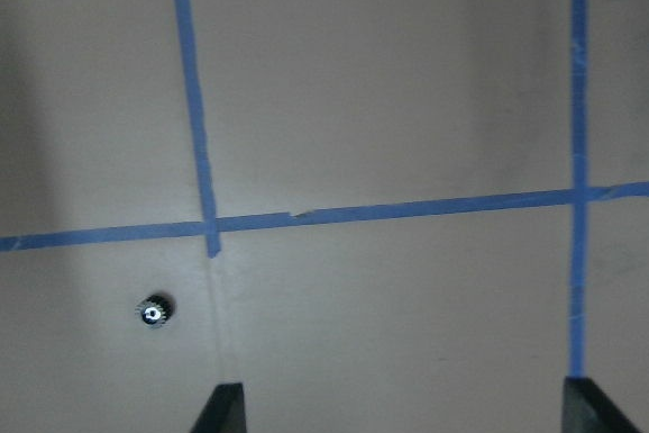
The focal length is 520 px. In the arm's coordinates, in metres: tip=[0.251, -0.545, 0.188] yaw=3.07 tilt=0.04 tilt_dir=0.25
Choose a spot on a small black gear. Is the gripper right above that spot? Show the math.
Small black gear: pixel (153, 310)
Where the gripper would land: (392, 253)
Error right in the picture: about -0.168 m
Error up in the picture: about -0.039 m
Picture right, in the arm's axes = (cos(yaw), sin(yaw)) = (cos(3.07), sin(3.07)) = (-0.997, 0.072)
Picture up, in the arm's axes = (-sin(yaw), cos(yaw)) = (-0.072, -0.997)
Move = error right * picture right + error up * picture up = -0.168 * (-0.997, 0.072) + (-0.039) * (-0.072, -0.997) = (0.170, 0.027) m
New position = tip + move = (0.251, -0.545) + (0.170, 0.027) = (0.421, -0.518) m
Length of the move = sqrt(0.170^2 + 0.027^2) = 0.172 m
Lined up (within 0.02 m)? 0.172 >= 0.02, so no
